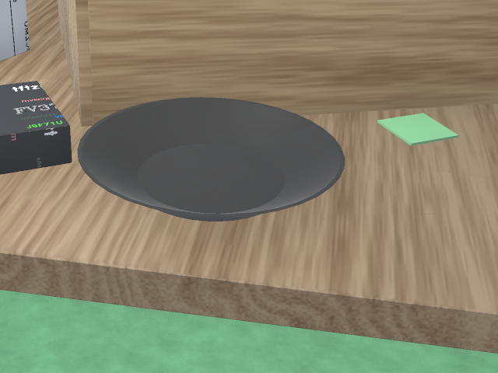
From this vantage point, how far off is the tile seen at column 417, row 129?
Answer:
~63.6 centimeters
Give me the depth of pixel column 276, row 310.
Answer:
~45.2 centimeters
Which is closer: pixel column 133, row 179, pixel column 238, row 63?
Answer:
pixel column 133, row 179
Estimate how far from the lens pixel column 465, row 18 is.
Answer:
~65.0 centimeters
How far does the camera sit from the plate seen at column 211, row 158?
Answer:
~56.6 centimeters
